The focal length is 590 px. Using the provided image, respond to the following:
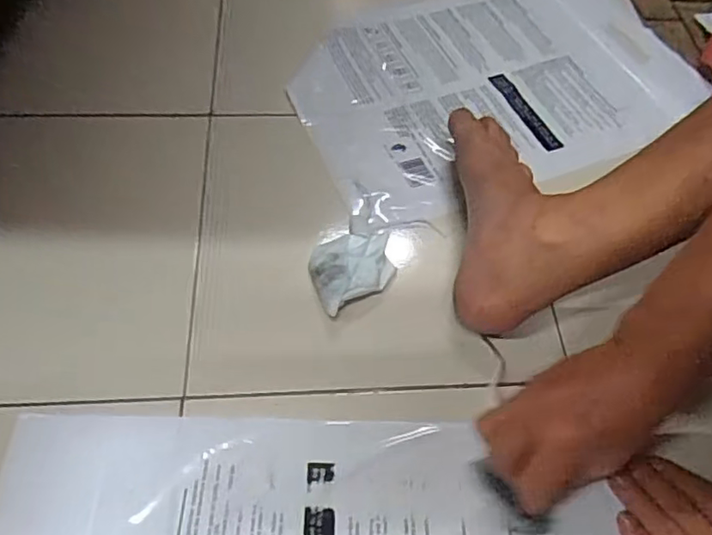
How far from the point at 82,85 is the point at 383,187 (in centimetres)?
72.9

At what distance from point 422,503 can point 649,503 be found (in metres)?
0.154

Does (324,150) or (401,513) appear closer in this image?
(401,513)

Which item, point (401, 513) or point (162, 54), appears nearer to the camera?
point (401, 513)

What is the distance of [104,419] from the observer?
0.427 metres

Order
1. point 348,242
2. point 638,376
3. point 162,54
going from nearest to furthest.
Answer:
point 638,376 → point 348,242 → point 162,54

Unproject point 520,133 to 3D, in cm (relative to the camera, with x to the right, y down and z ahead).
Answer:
(16.9, -13.7, 60.9)

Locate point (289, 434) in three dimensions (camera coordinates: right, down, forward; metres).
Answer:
(-0.048, 0.121, 0.428)

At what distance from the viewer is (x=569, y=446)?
1.174ft

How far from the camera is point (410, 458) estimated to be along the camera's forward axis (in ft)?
1.395

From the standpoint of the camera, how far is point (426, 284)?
19.97 inches

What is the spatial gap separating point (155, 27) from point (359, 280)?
2.325 feet

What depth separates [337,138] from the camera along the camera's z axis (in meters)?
0.582

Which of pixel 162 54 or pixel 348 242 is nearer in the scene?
pixel 348 242

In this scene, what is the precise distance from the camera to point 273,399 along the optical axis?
44.3 centimetres

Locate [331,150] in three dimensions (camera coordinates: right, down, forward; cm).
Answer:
(-2.3, -11.3, 57.2)

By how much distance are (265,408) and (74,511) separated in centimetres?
14.2

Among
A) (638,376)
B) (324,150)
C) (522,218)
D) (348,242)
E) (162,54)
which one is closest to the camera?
(638,376)

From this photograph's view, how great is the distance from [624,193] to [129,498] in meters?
0.401

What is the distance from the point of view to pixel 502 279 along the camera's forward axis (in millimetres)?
440

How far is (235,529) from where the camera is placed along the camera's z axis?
1.285ft

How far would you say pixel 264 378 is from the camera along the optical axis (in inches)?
17.83

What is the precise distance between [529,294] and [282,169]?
36.4 centimetres
